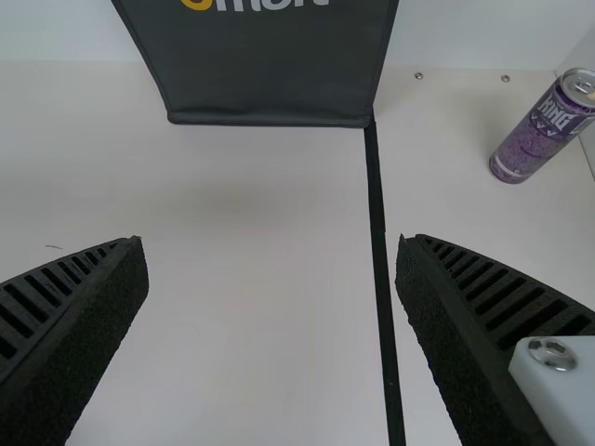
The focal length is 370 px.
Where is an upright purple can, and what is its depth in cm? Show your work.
Location: (547, 129)
Edge pixels: (530, 111), (568, 144)
Apparent size = √((568 − 530)² + (144 − 111)²) = 50 px
Real size ≈ 5.6 cm
Distance = focal length × real size ÷ apparent size = 370 × 5.6 ÷ 50 = 41.4 cm
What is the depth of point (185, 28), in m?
0.395
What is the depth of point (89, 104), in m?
0.552
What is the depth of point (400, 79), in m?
0.579
